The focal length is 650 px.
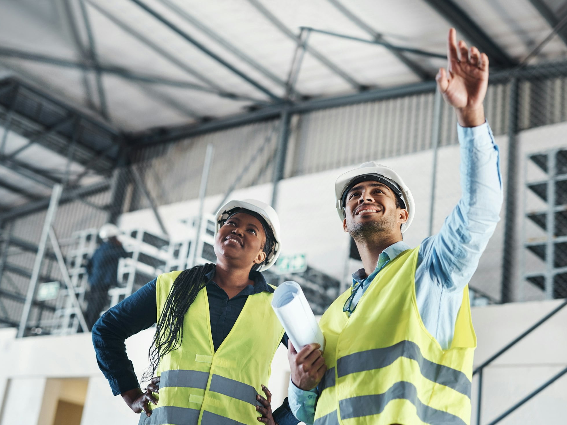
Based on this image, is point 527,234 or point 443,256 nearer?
point 443,256

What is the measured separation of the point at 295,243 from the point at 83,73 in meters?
5.11

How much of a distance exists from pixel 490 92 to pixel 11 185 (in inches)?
429

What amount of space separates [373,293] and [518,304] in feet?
13.7

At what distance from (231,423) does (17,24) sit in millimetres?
9706

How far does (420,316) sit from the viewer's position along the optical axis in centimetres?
177

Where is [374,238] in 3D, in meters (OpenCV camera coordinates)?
(0.29, 0.08, 2.08)

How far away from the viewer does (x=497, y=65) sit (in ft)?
32.0

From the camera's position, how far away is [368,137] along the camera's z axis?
1047cm

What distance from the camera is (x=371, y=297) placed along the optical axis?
75.1 inches

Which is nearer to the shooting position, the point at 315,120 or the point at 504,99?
the point at 504,99

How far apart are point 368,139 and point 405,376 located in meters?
8.96

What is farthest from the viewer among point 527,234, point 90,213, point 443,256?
point 90,213

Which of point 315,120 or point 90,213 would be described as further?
point 90,213

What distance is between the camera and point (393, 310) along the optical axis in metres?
1.81

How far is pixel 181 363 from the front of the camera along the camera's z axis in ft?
7.79

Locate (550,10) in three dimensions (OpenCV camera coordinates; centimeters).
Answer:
(352, -267, 857)

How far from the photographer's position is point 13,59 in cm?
1145

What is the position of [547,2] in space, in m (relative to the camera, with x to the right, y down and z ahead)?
(3.44, -2.74, 8.46)

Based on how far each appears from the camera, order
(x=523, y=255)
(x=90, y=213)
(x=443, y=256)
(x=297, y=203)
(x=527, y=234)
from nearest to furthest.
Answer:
(x=443, y=256) < (x=523, y=255) < (x=527, y=234) < (x=297, y=203) < (x=90, y=213)

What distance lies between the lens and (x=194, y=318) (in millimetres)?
2467

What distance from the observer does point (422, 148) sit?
972 cm

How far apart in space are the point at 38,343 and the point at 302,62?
586 centimetres
